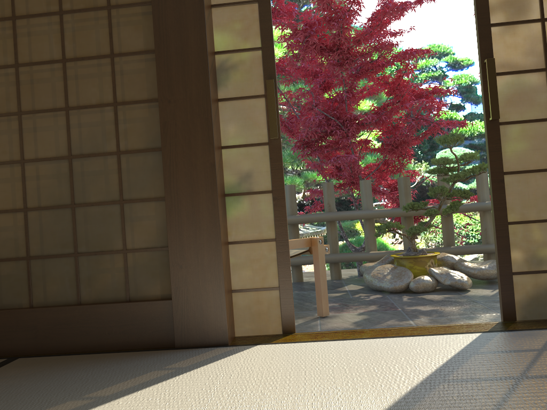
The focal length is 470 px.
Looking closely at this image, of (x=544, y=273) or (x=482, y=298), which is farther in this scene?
(x=482, y=298)

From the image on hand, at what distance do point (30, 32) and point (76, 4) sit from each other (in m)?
0.28

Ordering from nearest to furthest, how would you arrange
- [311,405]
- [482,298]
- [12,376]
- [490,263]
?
[311,405] → [12,376] → [482,298] → [490,263]

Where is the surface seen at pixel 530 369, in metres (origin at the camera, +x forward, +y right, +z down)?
(1.63, 0.88, 0.57)

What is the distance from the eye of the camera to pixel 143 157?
7.86 feet

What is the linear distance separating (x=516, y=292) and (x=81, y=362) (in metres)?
2.10

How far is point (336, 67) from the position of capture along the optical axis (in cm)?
505

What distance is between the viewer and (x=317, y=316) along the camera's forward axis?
3224 mm

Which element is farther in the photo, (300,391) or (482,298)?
(482,298)

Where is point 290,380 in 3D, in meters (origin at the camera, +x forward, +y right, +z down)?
(1.70, 0.06, 0.63)

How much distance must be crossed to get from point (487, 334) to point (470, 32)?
7630 millimetres

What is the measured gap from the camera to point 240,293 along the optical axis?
2454 mm

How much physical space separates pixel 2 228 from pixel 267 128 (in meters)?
1.46

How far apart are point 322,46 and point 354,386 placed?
407cm

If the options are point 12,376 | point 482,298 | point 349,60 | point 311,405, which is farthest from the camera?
point 349,60

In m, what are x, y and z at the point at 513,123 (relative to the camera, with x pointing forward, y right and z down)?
(2.36, 1.20, -0.41)

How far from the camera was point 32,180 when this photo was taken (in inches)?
96.0

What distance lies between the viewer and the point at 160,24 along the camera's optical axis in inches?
90.8

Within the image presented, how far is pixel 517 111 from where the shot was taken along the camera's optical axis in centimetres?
237

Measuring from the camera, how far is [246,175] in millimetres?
2464

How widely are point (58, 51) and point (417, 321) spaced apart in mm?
2527

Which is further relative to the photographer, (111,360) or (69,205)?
(69,205)

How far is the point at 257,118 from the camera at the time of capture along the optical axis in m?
2.47
